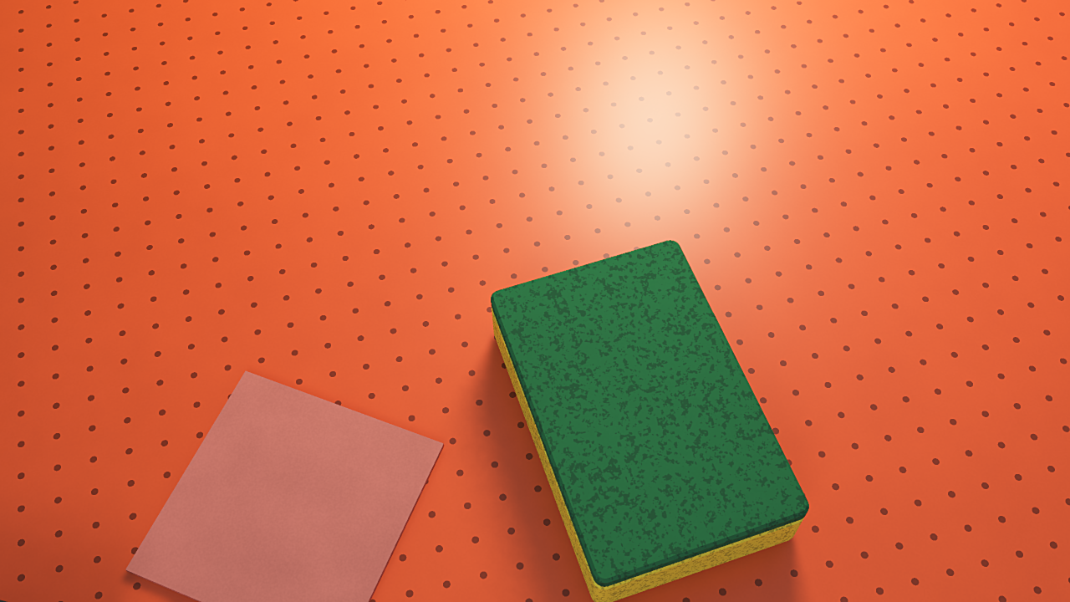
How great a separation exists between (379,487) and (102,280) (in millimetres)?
143

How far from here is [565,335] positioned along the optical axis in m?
0.368

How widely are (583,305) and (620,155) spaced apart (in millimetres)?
94

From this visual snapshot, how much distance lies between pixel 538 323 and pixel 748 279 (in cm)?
9.1

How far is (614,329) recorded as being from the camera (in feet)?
1.211

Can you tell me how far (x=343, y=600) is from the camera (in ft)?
1.135

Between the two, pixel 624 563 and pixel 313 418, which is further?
pixel 313 418

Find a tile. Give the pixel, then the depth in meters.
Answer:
(287, 502), 0.364 meters

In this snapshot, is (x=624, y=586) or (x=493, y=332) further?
(x=493, y=332)

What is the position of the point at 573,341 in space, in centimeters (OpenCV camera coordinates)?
(1.3, 1.4, 36.7)

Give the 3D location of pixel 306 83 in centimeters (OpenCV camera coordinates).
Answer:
(-9.9, -9.5, 46.6)

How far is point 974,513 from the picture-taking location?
361mm

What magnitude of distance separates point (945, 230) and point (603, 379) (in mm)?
161

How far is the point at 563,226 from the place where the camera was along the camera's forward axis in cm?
42.5

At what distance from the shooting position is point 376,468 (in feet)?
1.213

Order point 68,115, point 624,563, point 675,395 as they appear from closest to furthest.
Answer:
point 624,563
point 675,395
point 68,115

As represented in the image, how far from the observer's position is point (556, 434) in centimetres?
34.9

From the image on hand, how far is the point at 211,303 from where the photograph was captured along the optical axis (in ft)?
1.339
